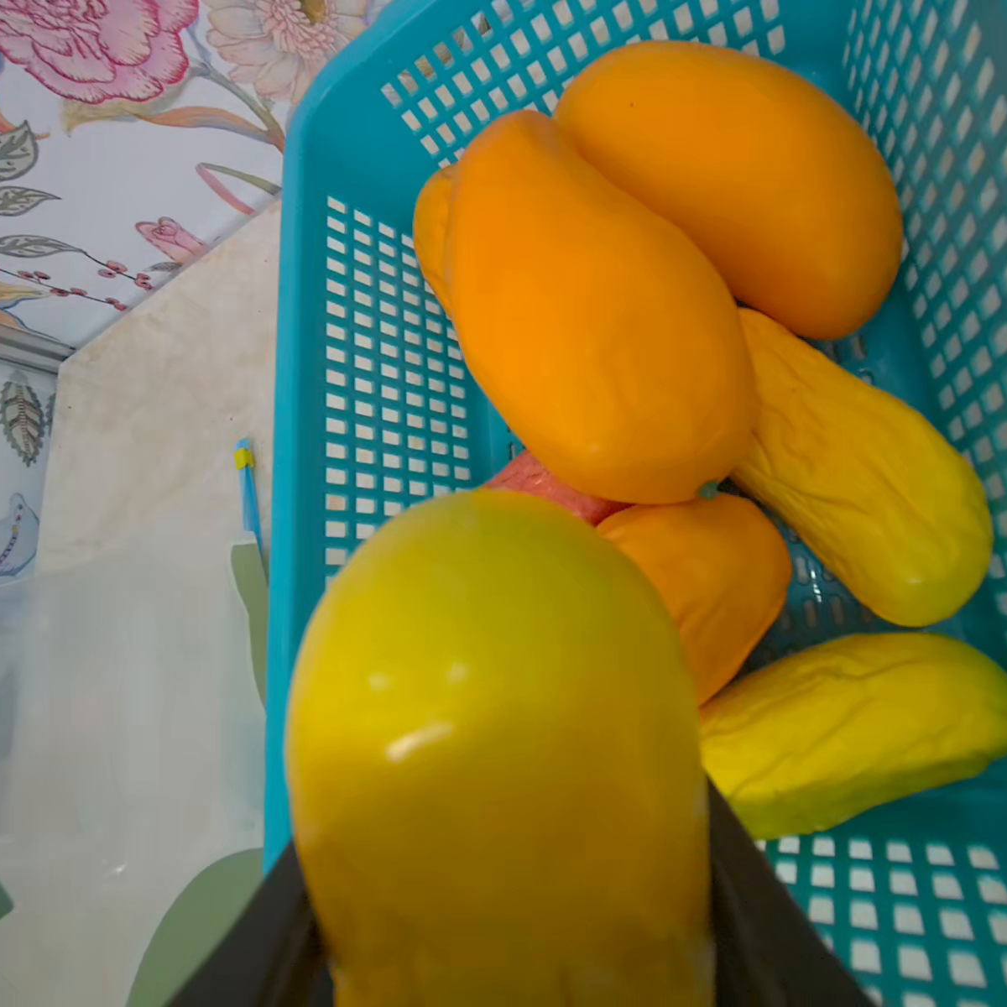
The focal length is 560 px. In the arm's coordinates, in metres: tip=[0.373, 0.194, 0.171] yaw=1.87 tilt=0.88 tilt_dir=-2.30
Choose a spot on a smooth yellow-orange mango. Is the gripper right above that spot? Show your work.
Smooth yellow-orange mango: pixel (493, 742)
Where the gripper would land: (717, 728)
Offset right in the image ~ 0.018 m, after correcting for the viewing angle (in raw pixels, the point is left of the landing spot)
Offset up in the image ~ 0.015 m, after correcting for the viewing angle (in raw pixels, the point is below the landing spot)
Image right, in the arm's axes = (cos(yaw), sin(yaw)) = (cos(1.87), sin(1.87)) = (-0.295, 0.956)
Image up, in the arm's axes = (-sin(yaw), cos(yaw)) = (-0.956, -0.295)
Move = offset right * image right + offset up * image up = 0.018 * (-0.295, 0.956) + 0.015 * (-0.956, -0.295) = (-0.020, 0.013) m
Target = tip + move = (0.373, 0.194) + (-0.020, 0.013) = (0.353, 0.207) m
Distance to move = sqrt((-0.020)**2 + 0.013**2) = 0.024 m
Lined up (within 0.02 m)? 0.024 >= 0.02, so no
